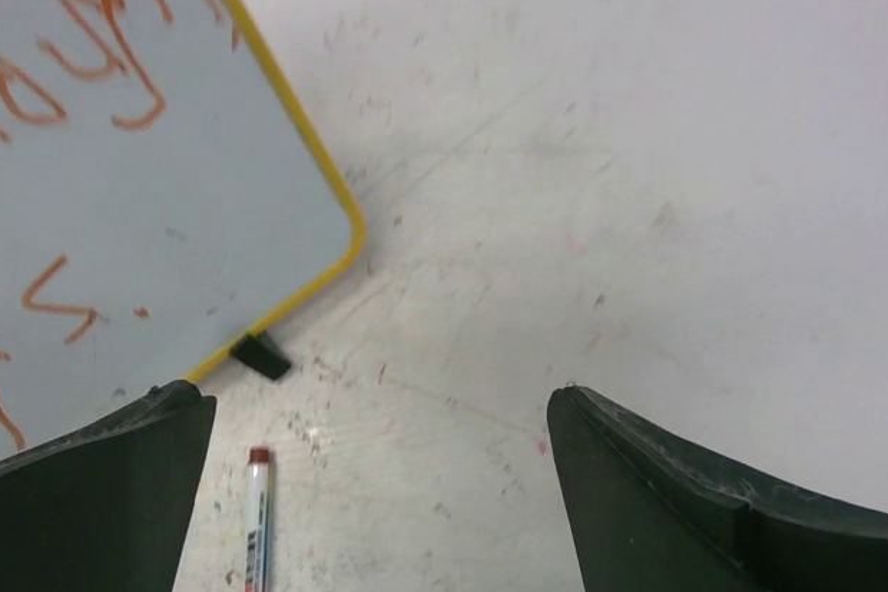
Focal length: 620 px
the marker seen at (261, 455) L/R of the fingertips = left
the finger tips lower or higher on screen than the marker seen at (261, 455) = higher
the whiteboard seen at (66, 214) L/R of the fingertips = left
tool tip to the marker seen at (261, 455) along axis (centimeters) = 5.4
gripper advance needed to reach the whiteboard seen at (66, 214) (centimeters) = 8.5
